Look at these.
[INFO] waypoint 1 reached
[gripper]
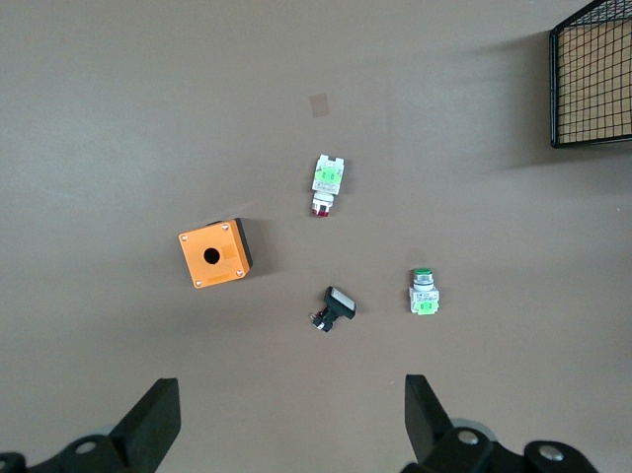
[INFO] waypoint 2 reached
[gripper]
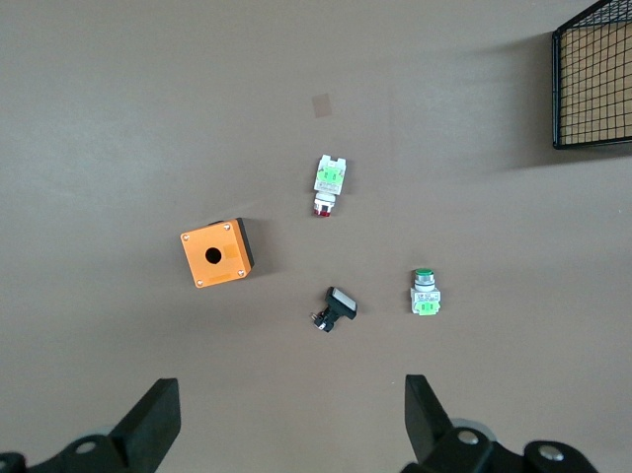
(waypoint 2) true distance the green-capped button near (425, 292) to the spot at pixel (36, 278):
0.59 m.
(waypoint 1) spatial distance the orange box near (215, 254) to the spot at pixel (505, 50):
0.48 m.
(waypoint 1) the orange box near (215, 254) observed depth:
0.52 m.
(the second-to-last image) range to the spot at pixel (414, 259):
0.57 m.
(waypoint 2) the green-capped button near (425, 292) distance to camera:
0.55 m.
